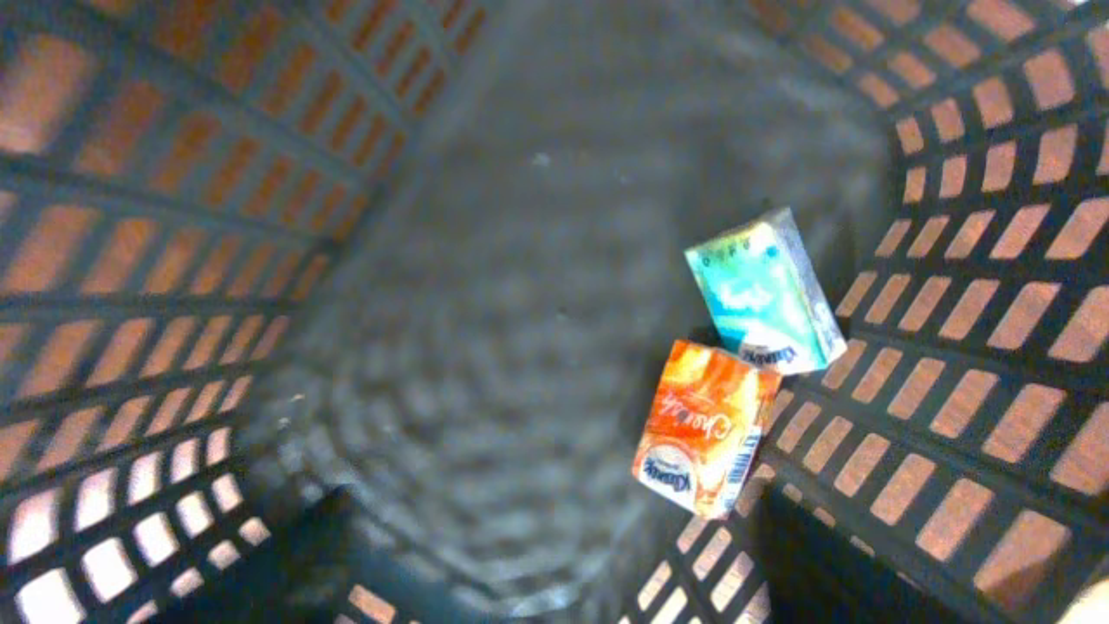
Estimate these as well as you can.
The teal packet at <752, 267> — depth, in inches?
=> Roughly 10.5 inches.
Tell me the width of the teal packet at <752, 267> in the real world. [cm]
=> It's about 5.1 centimetres across.
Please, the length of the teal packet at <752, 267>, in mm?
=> It's about 74 millimetres long.
